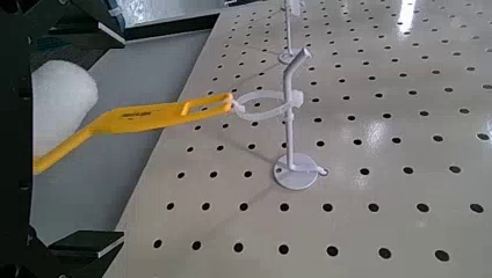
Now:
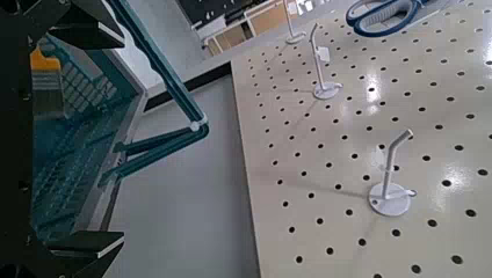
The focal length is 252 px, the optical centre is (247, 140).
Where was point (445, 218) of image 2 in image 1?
[343, 206]
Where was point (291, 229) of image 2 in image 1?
[181, 175]
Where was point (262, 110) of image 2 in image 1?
[222, 60]
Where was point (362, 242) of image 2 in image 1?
[244, 207]
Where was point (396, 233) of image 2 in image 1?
[284, 207]
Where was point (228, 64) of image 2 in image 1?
[216, 15]
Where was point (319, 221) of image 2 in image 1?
[213, 175]
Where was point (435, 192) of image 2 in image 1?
[348, 178]
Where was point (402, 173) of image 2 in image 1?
[323, 149]
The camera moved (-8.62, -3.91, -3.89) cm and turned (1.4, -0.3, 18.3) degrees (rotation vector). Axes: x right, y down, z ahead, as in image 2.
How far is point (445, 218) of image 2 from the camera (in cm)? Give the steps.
Same point in image 1: (343, 206)
Lens distortion: small
Corrected for the turn = (343, 206) rotated by (-1.4, 0.3, -18.3) degrees = (362, 179)
Shift in x = 362 - 445 = -83 px
Pixels from centre = 362 - 247 = 115 px
Depth = (focal length × move right - pixels from centre × move ahead) / shift = (252 × (-8.62) - 115 × (-3.89)) / (-83) = (-2172.24 - (-447.35)) / (-83) = -1724.89 / (-83) = 20.8 cm
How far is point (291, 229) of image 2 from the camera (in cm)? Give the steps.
Same point in image 1: (181, 175)
Lens distortion: small
Corrected for the turn = (181, 175) rotated by (-1.4, 0.3, -18.3) degrees = (197, 200)
Shift in x = 197 - 291 = -94 px
Pixels from centre = 197 - 247 = -50 px
Depth = (focal length × move right - pixels from centre × move ahead) / shift = (252 × (-8.62) - (-50) × (-3.89)) / (-94) = (-2172.24 - 194.5) / (-94) = -2366.74 / (-94) = 25.2 cm
